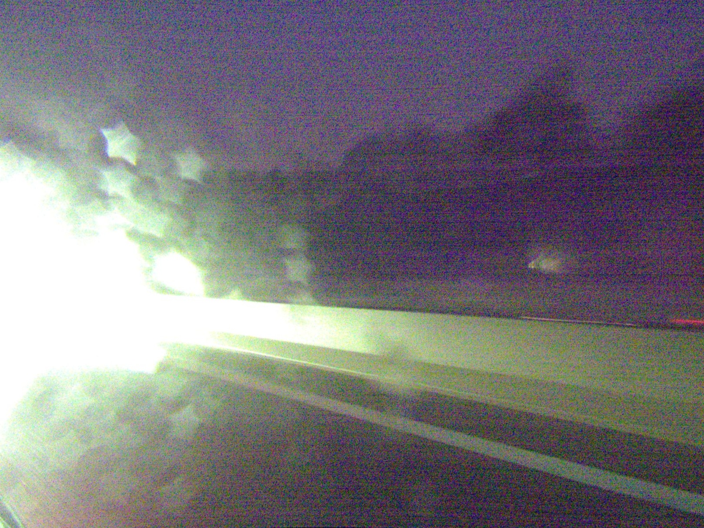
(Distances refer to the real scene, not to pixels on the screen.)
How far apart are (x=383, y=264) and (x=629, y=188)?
2012cm

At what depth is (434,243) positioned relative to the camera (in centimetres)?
3538

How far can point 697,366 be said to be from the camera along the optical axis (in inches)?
155

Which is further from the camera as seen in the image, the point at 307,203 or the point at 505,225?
the point at 307,203

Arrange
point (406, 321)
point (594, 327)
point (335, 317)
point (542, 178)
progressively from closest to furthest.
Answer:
point (594, 327) < point (406, 321) < point (335, 317) < point (542, 178)

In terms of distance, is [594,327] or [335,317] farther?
[335,317]

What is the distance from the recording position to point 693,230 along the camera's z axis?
85.5 feet

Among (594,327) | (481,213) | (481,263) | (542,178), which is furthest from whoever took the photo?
(542,178)

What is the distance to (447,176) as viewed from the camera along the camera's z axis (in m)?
41.1

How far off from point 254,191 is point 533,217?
3391 centimetres

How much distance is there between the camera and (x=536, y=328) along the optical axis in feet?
15.7

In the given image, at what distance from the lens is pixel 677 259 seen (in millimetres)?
25610

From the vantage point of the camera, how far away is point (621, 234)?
28.7 metres

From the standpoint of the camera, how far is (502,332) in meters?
4.95

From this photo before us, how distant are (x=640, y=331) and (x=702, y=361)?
473 millimetres

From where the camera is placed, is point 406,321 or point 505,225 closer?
point 406,321

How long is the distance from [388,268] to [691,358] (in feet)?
110

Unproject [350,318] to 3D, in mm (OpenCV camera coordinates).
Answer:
(-30, 773, 6377)

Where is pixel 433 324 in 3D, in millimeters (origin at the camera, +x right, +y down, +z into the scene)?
(999, 729, 5507)

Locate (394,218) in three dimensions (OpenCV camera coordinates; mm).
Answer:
(3849, -4075, 41073)

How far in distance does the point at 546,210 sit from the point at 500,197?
634 cm

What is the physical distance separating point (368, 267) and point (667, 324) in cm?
3491

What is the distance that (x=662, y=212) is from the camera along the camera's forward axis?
2926 cm
